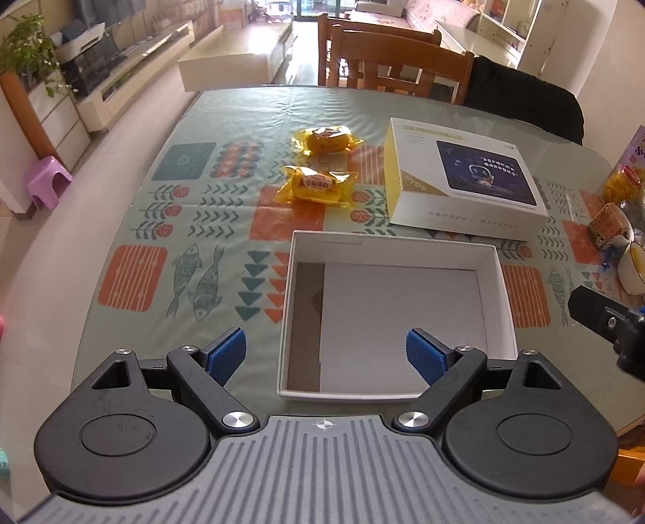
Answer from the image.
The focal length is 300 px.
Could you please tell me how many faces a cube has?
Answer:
A cube has six faces.
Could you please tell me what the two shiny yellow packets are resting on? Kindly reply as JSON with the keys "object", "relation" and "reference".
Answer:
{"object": "two shiny yellow packets", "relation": "on", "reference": "table"}
Tell me the distance between the shallow open white cardboard box at (397, 319) and the point at (464, 181). Use centimetres.
Answer:
Straight line: 19 centimeters.
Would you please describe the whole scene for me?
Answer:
A gripper with dark jaws and blue tips reaches over a dining table with a patterned green and orange covering, where an open white box, a closed box with a dark picture on it and two shiny yellow packets are set out. Wooden chairs stand at the far side of the table. Behind them is a bright living area with low cabinets, a green plant and a small purple stool.
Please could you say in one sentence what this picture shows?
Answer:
The picture shows a gripper held over a patterned dining table with an empty open box, a closed box and some packets on it, in a home.
